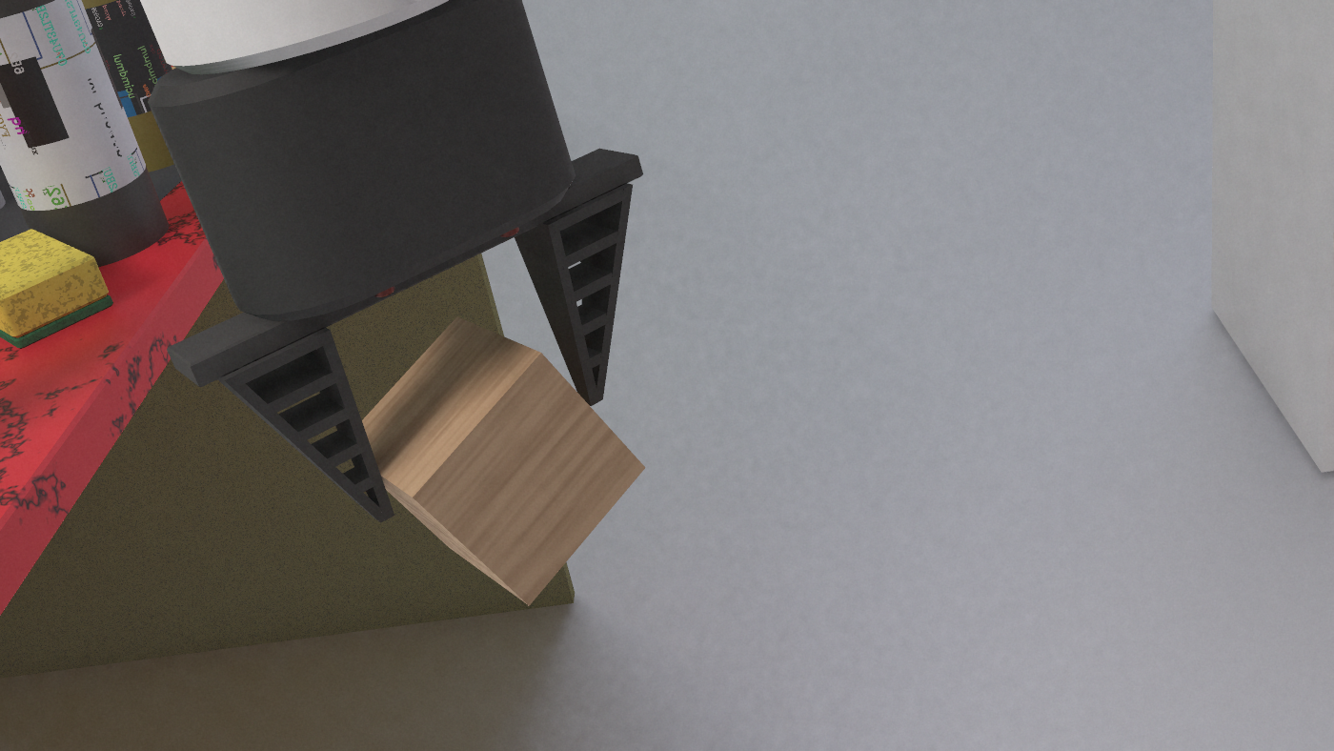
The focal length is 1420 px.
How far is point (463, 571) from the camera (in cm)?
169.6
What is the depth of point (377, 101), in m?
0.307
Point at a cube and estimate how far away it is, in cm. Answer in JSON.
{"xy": [498, 456], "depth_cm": 34.4}
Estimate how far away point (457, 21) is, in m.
0.313
